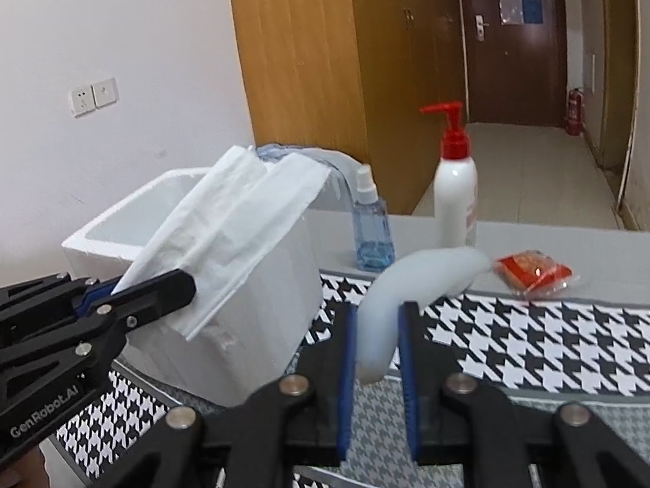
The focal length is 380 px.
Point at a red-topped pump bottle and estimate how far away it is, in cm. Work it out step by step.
Location: (454, 190)
Opposite edges: (434, 176), (476, 171)
Apparent size = √((476 − 434)² + (176 − 171)²) = 42 px
Actual size ≈ 4.1 cm
Depth = focal length × actual size / apparent size = 380 × 4.1 / 42 = 37.1 cm
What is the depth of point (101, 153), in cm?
96.4
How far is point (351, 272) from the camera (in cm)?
45.3
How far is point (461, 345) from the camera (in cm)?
32.9
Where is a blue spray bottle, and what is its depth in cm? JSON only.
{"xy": [371, 227], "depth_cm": 42.9}
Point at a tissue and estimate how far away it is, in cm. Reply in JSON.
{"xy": [234, 227], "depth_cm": 17.3}
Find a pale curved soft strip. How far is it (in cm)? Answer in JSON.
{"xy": [411, 288], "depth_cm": 13.3}
